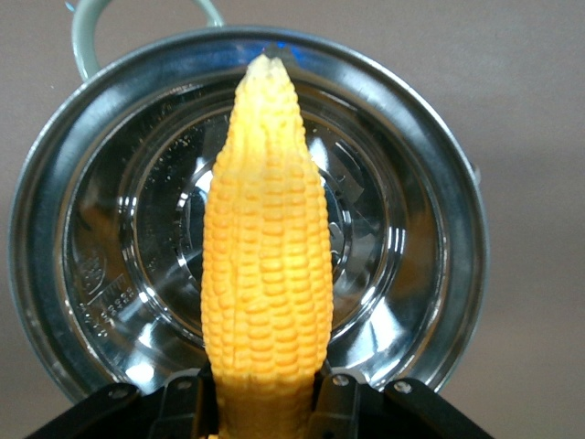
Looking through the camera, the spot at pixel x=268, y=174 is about 10.7cm away.
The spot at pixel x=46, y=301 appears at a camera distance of 18.0cm.
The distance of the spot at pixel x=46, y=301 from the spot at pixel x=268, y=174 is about 15.1cm.
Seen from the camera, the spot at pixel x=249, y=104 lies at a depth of 11.2cm.
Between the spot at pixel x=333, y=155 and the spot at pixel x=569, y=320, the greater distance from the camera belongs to the spot at pixel x=569, y=320.
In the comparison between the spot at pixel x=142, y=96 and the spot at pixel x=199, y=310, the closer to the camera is the spot at pixel x=142, y=96.
